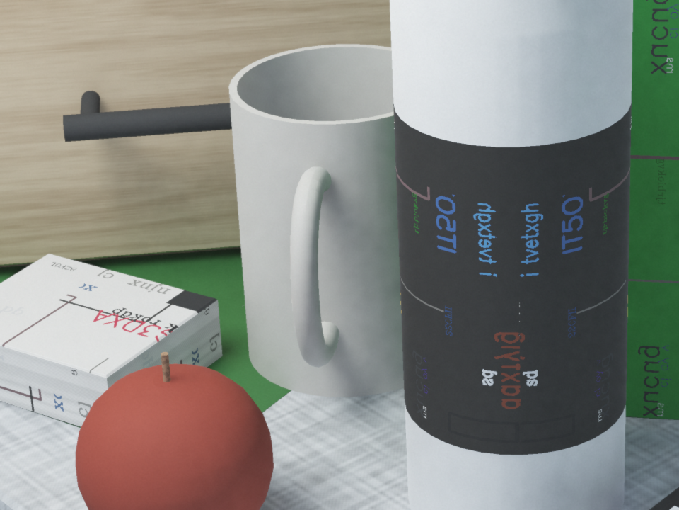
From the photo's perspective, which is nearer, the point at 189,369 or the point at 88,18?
the point at 189,369

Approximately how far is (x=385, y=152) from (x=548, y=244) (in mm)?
124

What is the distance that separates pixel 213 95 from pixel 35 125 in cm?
7.6

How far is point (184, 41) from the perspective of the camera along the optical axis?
855mm

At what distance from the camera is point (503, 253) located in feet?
2.106

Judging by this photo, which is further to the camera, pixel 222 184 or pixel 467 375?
pixel 222 184

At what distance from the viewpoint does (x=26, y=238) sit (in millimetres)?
888

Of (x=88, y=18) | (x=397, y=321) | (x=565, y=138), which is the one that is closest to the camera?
(x=565, y=138)

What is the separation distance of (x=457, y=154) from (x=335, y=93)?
7.65 inches

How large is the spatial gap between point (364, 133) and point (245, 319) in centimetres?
13.8

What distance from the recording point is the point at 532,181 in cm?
63.1

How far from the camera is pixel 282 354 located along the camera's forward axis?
793 millimetres

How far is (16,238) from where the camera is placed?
88.8cm

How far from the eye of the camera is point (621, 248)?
66.3 cm

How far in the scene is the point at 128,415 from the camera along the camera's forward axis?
0.674 m

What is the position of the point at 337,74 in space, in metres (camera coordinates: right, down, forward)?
(-0.001, -0.072, 0.816)

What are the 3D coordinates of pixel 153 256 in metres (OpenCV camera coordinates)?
(-0.083, 0.000, 0.910)
